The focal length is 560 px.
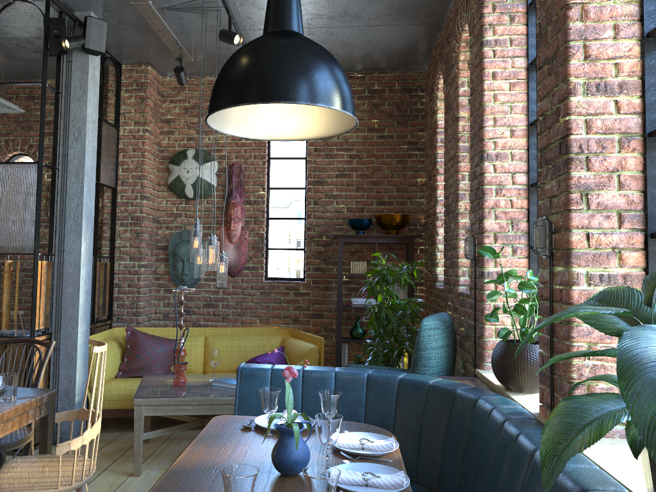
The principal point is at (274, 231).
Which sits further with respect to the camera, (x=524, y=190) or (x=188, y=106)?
(x=188, y=106)

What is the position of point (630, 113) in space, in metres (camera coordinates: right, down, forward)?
(1.22, -0.41, 1.93)

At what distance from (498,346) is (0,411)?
2239 mm

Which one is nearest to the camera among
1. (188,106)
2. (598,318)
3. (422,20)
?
(598,318)

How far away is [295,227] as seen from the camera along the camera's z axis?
226 inches

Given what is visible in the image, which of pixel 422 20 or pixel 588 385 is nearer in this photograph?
pixel 588 385

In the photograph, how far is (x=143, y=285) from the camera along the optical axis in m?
5.43

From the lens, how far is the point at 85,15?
14.4ft

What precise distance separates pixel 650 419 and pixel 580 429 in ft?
0.68

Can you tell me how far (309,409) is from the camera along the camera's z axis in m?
2.94

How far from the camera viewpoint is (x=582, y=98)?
1969 millimetres

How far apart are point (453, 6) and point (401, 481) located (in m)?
3.46

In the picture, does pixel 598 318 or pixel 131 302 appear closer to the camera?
pixel 598 318

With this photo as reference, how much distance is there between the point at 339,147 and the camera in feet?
18.4

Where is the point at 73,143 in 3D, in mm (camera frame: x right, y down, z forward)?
(-1550, -675, 4347)

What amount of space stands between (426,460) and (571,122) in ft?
5.36

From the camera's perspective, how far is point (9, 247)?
4.10m

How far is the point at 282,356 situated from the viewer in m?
5.15

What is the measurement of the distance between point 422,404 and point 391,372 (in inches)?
10.5

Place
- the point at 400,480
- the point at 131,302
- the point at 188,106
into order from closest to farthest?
the point at 400,480, the point at 131,302, the point at 188,106

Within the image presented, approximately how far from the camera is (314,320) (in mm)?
5538

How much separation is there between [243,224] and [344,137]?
4.37 ft

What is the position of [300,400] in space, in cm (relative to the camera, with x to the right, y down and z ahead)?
(14, 89, 296)
